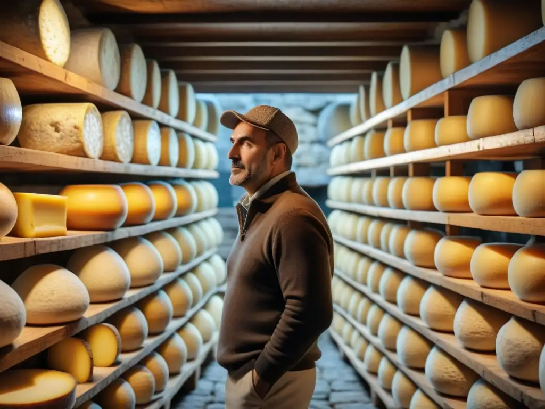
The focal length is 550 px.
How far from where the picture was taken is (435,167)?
4.89m

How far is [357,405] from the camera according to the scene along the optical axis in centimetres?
394

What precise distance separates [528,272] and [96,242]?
180 cm

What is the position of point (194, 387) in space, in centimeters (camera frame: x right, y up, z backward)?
(-59, -139, -422)

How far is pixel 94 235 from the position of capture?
2.48 m

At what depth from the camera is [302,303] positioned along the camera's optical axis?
72.4 inches

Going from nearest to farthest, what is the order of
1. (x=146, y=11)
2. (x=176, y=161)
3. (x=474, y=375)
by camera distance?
(x=474, y=375) < (x=146, y=11) < (x=176, y=161)

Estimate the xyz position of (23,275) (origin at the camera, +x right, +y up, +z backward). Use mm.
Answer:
(-983, -281, -2189)

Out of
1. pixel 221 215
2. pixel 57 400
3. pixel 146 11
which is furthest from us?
pixel 221 215

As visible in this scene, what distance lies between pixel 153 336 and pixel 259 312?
1.57 metres

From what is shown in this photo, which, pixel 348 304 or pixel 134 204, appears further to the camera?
pixel 348 304

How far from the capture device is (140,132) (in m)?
3.28

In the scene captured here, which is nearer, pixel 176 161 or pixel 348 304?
pixel 176 161

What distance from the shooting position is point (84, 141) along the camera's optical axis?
238 centimetres

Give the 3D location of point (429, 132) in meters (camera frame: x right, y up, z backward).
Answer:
(0.90, 0.41, -3.17)

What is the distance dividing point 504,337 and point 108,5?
8.51 ft

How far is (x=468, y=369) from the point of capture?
2711 millimetres

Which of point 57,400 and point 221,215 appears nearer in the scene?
point 57,400

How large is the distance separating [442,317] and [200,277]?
2.28m

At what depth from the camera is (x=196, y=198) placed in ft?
14.3

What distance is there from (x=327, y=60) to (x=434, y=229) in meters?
1.76

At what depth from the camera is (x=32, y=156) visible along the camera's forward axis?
1.93 m

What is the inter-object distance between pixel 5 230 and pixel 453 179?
2034mm
